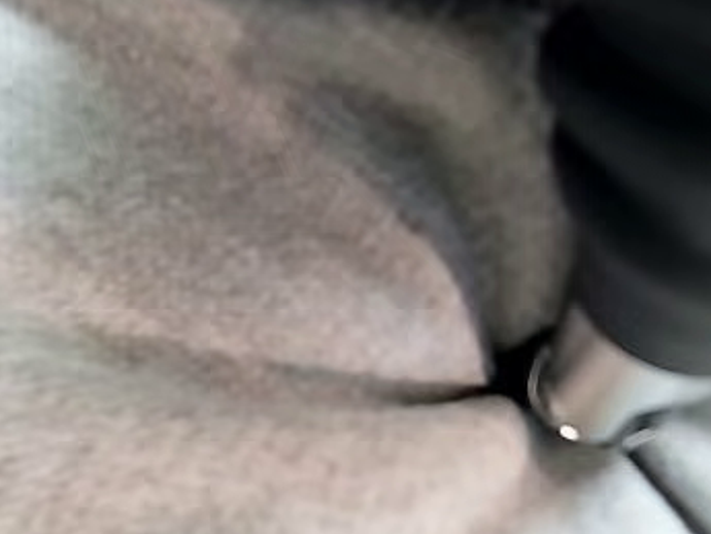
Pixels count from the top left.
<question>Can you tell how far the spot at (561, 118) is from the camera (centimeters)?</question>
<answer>6.5 cm</answer>
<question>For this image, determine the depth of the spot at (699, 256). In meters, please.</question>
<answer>0.065 m</answer>
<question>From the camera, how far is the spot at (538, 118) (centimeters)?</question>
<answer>7.2 cm</answer>
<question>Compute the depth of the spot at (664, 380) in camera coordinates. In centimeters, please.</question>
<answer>7.3 cm</answer>
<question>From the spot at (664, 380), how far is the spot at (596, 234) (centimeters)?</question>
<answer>2.1 cm</answer>
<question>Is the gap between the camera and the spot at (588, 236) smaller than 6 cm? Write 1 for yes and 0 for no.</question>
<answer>0</answer>
